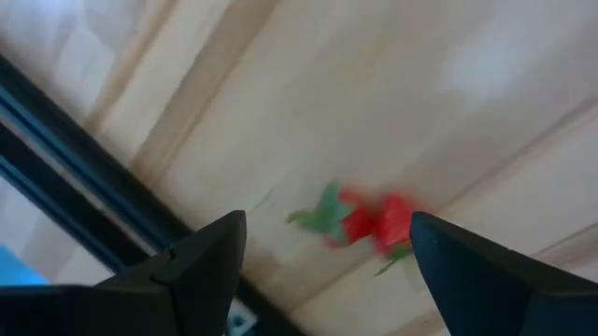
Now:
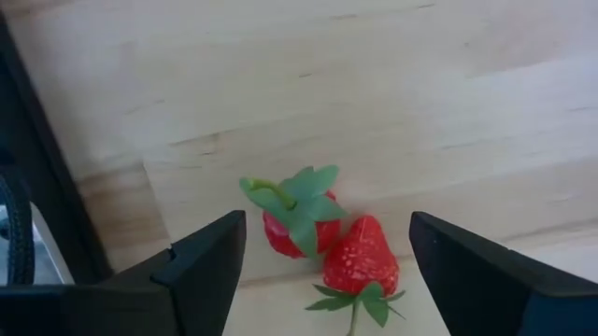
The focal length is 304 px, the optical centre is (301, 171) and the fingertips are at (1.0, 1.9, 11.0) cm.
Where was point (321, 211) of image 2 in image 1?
[341, 210]
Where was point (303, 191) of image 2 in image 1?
[326, 203]
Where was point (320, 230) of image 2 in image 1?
[348, 223]
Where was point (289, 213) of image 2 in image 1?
[323, 223]
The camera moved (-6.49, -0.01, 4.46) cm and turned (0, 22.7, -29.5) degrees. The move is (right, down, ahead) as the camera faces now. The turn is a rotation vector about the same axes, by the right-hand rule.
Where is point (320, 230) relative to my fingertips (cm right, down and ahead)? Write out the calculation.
In image 1: (348, 223)
Lens distortion: small
Without the rotation = (348, 223) rotated by (0, -22.7, 29.5) degrees = (198, 210)
Shift in x = 198 - 320 = -122 px
Pixels from centre = 198 - 301 = -103 px
Depth = (focal length × move right - pixels from centre × move ahead) / shift = (304 × (-6.49) - (-103) × 4.46) / (-122) = (-1972.96 - (-459.38)) / (-122) = -1513.58 / (-122) = 12.4 cm
Right of the camera = (x - centre x) × depth / focal length = (320 - 301) × 12.4 / 304 = 0.8 cm
Down from the camera = (y - centre y) × depth / focal length = (230 - 171) × 12.4 / 304 = 2.4 cm
From the fingertips = (right, down, depth) - fingertips = (0.8, 2.4, 12.4) - (1.0, 1.9, 11.0) = (-0.2, 0.5, 1.4) cm
Between the fingers? maybe
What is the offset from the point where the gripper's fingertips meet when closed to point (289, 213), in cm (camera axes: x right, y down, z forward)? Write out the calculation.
In image 1: (323, 223)
Lens distortion: small
Without the rotation = (323, 223) rotated by (0, -22.7, 29.5) degrees = (173, 199)
Shift in x = 173 - 289 = -116 px
Pixels from centre = 173 - 301 = -128 px
Depth = (focal length × move right - pixels from centre × move ahead) / shift = (304 × (-6.49) - (-128) × 4.46) / (-116) = (-1972.96 - (-570.88)) / (-116) = -1402.08 / (-116) = 12.1 cm
Right of the camera = (x - centre x) × depth / focal length = (289 - 301) × 12.1 / 304 = -0.5 cm
Down from the camera = (y - centre y) × depth / focal length = (213 - 171) × 12.1 / 304 = 1.7 cm
From the fingertips = (right, down, depth) - fingertips = (-0.5, 1.7, 12.1) - (1.0, 1.9, 11.0) = (-1.5, -0.2, 1.1) cm
Between the fingers? maybe
